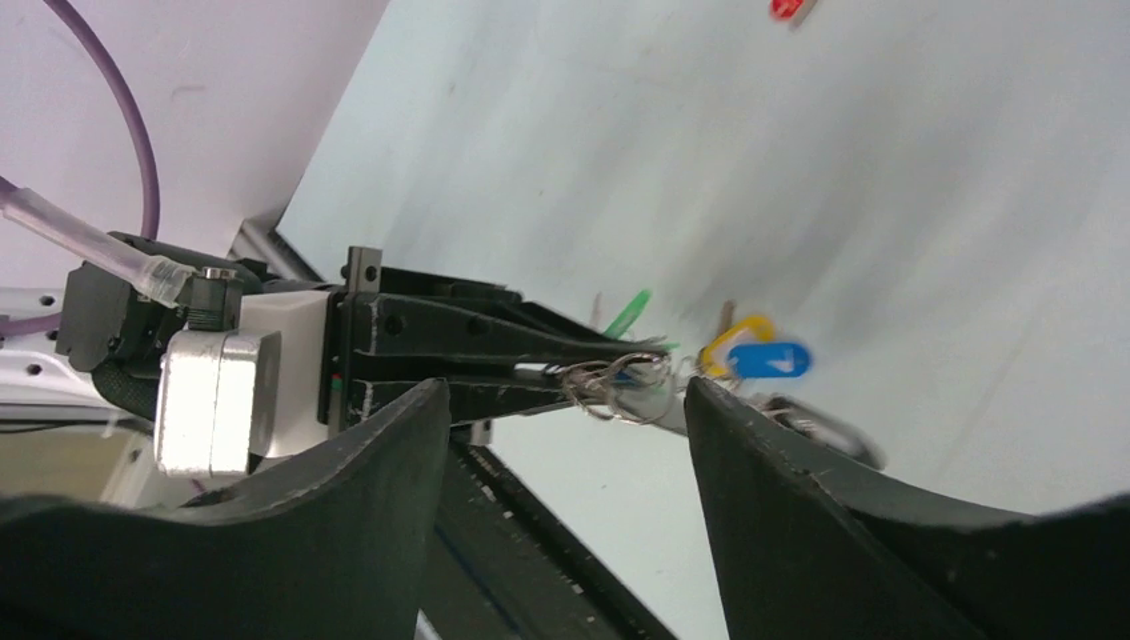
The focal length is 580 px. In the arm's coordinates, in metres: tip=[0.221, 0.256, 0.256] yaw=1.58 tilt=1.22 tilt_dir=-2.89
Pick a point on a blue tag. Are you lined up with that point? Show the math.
Blue tag: pixel (773, 360)
Going straight down, the gripper lands at: (785, 437)
Offset right in the image: about -0.002 m
Offset up in the image: about 0.046 m
Image right, in the arm's axes = (cos(yaw), sin(yaw)) = (cos(1.58), sin(1.58)) = (-0.009, 1.000)
Image up, in the arm's axes = (-sin(yaw), cos(yaw)) = (-1.000, -0.009)
Move = offset right * image right + offset up * image up = -0.002 * (-0.009, 1.000) + 0.046 * (-1.000, -0.009) = (-0.046, -0.002) m
Goal = tip + move = (0.221, 0.256) + (-0.046, -0.002) = (0.175, 0.254) m
Length of the move = sqrt((-0.046)^2 + (-0.002)^2) = 0.046 m
Lined up (within 0.02 m)? 0.046 >= 0.02, so no
